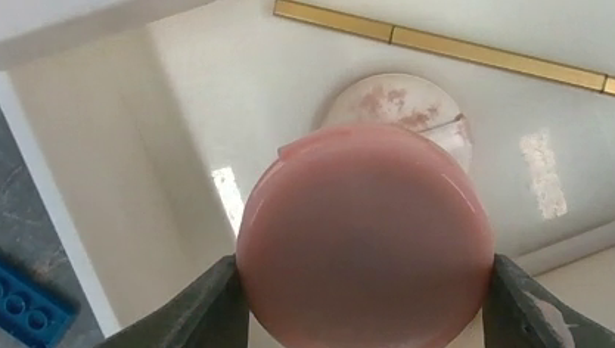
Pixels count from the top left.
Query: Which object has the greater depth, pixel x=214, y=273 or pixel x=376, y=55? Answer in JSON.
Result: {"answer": "pixel x=376, y=55"}
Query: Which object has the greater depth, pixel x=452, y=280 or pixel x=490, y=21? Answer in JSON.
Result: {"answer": "pixel x=490, y=21"}
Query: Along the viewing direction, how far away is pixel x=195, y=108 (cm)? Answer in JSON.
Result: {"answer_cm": 22.5}
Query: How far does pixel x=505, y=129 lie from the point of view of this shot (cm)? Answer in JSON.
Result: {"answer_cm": 21.5}
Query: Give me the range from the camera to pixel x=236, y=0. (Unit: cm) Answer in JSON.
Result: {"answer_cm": 21.9}
